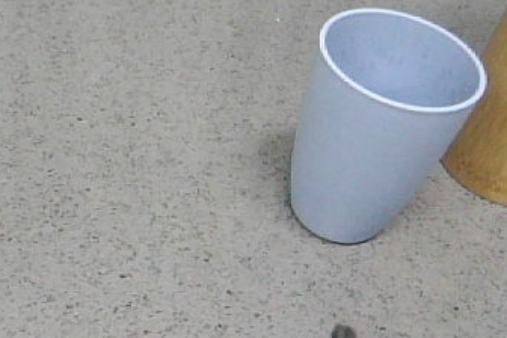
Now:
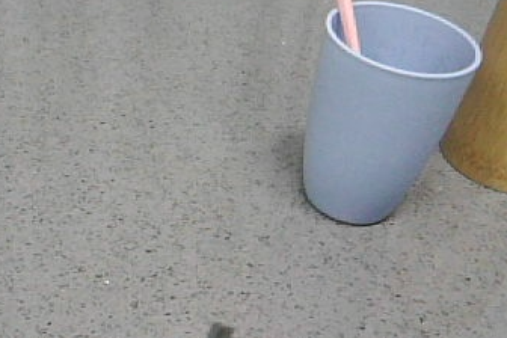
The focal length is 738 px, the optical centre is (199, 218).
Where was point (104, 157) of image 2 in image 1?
[80, 162]
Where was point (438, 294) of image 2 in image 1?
[424, 327]
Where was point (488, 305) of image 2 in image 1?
out of view
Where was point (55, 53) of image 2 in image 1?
[31, 32]
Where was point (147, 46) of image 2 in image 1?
[131, 23]
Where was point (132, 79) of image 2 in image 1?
[113, 64]
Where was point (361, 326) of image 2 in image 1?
out of view
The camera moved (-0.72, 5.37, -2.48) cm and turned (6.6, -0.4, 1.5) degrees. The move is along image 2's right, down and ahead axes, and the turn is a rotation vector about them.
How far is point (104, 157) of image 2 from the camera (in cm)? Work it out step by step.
In image 1: (80, 162)
Lens distortion: small
With the camera's turn undone = (80, 162) rotated by (-6.6, 0.4, -1.5) degrees = (85, 250)
Disparity in y = 250 - 157 = 93 px
Pixels from centre = 250 - 218 = 32 px
Depth = (focal length * move down - pixels from centre * move ahead) / disparity = (738 * 5.37 - 32 * (-2.48)) / 93 = (3963.06 - (-79.36)) / 93 = 4042.42 / 93 = 43.5 cm
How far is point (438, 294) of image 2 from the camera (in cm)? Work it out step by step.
In image 1: (424, 327)
Lens distortion: small
With the camera's turn undone = (424, 327) rotated by (-6.6, 0.4, -1.5) degrees = (439, 410)
Disparity in y = 410 - 294 = 116 px
Pixels from centre = 410 - 218 = 192 px
Depth = (focal length * move down - pixels from centre * move ahead) / disparity = (738 * 5.37 - 192 * (-2.48)) / 116 = (3963.06 - (-476.16)) / 116 = 4439.22 / 116 = 38.3 cm
